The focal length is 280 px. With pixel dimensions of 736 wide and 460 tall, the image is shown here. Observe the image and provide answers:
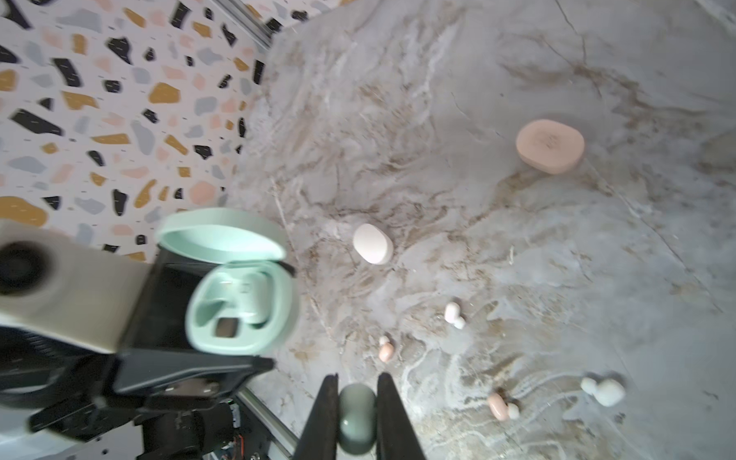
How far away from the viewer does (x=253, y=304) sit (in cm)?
11.7

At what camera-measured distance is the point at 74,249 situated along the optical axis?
124mm

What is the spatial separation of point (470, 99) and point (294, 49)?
0.462 metres

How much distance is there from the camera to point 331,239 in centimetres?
44.2

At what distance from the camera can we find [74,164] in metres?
0.492

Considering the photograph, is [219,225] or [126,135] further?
[126,135]

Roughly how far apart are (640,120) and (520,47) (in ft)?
0.497

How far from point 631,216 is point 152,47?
0.823 metres

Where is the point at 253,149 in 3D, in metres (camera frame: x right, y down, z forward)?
(-0.269, -0.175, 0.634)

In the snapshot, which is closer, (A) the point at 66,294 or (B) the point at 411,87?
(A) the point at 66,294

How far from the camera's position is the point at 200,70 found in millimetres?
633

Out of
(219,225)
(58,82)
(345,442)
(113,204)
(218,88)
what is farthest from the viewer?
(218,88)

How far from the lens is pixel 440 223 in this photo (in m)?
0.349

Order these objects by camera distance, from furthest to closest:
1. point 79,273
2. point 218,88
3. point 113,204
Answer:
1. point 218,88
2. point 113,204
3. point 79,273

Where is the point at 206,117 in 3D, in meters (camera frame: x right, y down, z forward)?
(-0.395, -0.256, 0.658)

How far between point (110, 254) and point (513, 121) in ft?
1.258

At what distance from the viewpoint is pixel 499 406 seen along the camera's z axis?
264 mm

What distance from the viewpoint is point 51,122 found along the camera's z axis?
18.26 inches

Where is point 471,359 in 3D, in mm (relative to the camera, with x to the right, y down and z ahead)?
(109, 130, 297)

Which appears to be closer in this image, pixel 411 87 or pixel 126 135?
pixel 411 87

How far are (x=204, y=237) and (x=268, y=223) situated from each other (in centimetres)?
3.1

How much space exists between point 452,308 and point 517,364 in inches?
2.98

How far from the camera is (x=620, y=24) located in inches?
11.31
